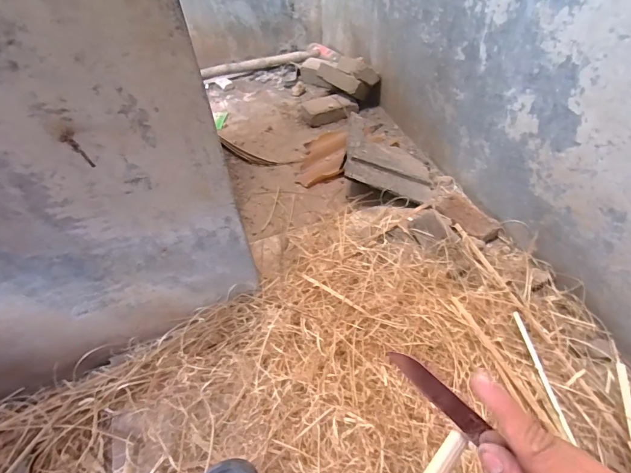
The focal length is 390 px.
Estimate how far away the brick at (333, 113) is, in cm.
153.3
